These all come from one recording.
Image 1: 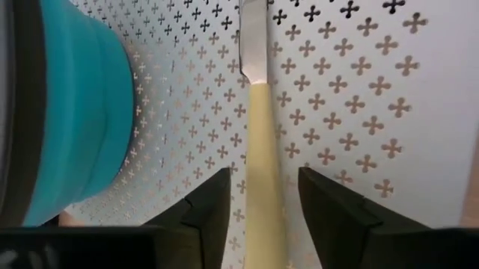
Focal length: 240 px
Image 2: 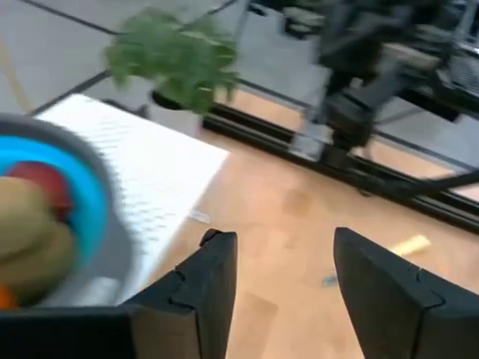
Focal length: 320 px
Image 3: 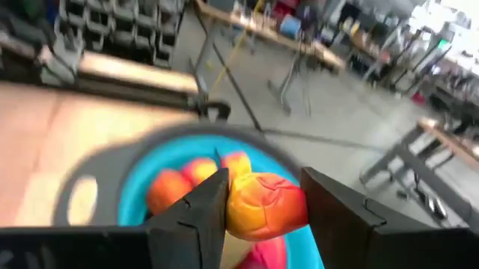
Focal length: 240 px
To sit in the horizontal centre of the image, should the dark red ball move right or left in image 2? right
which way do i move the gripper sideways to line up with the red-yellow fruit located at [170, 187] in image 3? left
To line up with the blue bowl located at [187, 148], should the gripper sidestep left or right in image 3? left
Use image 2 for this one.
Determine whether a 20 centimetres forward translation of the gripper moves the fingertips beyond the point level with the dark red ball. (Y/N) Y
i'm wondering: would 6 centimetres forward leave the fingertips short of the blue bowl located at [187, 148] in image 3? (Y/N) Y
